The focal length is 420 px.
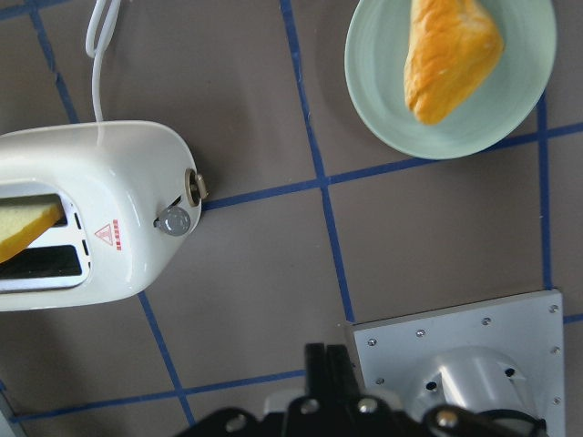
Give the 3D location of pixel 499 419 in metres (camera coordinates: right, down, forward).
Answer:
(0.221, 0.215, 0.451)

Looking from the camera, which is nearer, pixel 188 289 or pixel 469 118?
pixel 469 118

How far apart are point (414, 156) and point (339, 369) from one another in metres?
0.33

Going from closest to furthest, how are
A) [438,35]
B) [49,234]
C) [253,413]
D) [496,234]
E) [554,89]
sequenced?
1. [49,234]
2. [438,35]
3. [554,89]
4. [496,234]
5. [253,413]

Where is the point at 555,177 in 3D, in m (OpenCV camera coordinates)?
(0.283, -0.044, 0.456)

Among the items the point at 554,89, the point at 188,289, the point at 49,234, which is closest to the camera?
the point at 49,234

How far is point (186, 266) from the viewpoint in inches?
19.69

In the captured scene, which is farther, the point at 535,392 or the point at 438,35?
the point at 535,392

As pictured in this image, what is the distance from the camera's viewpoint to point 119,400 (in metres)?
0.57

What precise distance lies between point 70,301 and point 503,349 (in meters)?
0.48

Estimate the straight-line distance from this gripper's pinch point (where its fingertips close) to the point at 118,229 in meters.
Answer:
0.21

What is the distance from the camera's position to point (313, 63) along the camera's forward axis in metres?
0.42

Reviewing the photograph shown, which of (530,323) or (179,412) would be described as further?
(179,412)

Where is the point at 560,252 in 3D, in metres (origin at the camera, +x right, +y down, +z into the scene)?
(0.307, 0.039, 0.485)

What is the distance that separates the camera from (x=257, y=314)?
52.0 cm

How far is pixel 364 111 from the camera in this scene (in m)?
0.42

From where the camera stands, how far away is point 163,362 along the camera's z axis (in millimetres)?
547

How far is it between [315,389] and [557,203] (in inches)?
17.69

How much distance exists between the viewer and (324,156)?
0.45 m

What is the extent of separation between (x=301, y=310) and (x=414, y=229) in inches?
6.56

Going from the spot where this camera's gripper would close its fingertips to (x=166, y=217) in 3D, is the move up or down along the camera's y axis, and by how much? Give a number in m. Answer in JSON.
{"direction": "up", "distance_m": 0.059}

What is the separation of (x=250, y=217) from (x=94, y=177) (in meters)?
0.20

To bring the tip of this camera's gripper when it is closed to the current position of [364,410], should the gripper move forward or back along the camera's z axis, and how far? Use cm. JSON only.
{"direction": "back", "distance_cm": 4.9}

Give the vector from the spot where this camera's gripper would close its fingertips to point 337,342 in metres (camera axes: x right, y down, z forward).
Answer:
(0.043, 0.098, 0.371)

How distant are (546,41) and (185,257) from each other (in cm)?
43.3

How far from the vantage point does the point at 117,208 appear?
308 mm

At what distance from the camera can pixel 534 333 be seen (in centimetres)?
51.4
